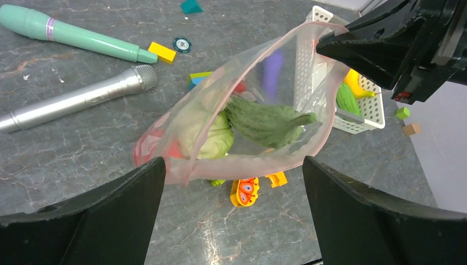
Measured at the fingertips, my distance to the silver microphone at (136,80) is 323 mm.
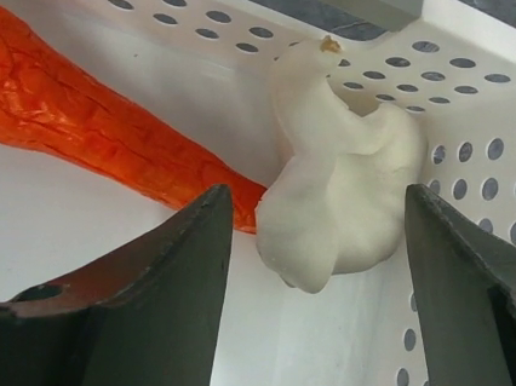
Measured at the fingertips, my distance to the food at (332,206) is 35 mm.
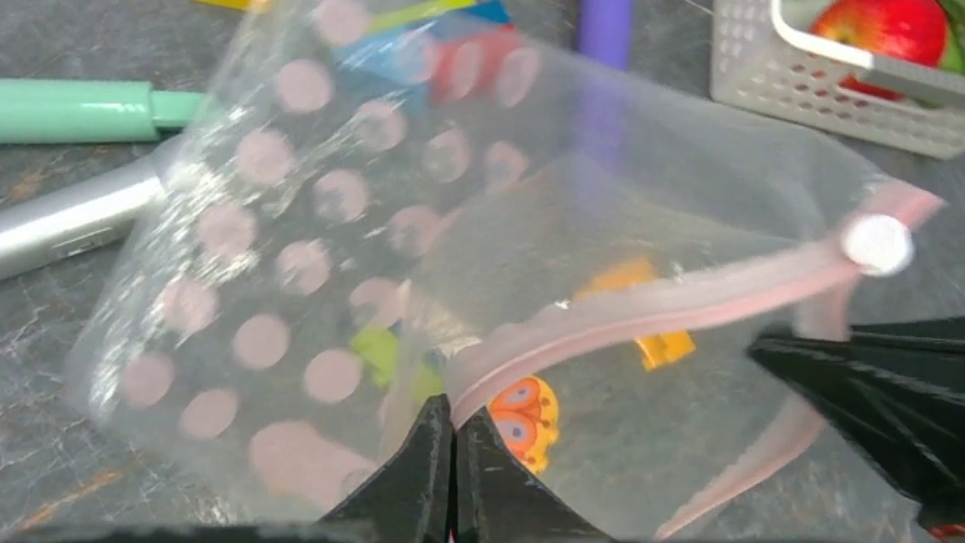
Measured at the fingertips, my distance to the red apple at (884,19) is 413 mm.
